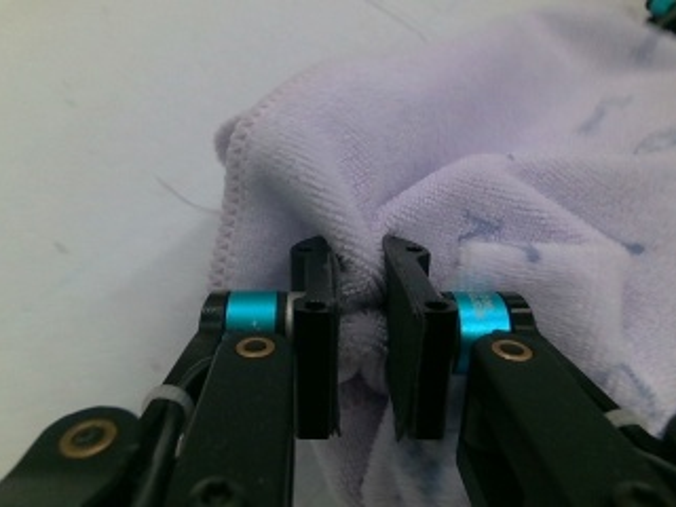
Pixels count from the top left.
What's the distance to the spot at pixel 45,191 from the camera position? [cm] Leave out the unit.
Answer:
16.5
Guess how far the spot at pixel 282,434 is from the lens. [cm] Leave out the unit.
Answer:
5.4
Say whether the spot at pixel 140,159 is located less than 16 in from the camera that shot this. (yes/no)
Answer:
yes
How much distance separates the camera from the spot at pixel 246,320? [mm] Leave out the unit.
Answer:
83
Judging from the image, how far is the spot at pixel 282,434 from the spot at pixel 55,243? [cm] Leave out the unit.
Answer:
14.0
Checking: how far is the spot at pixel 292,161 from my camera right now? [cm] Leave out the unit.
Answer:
10.4
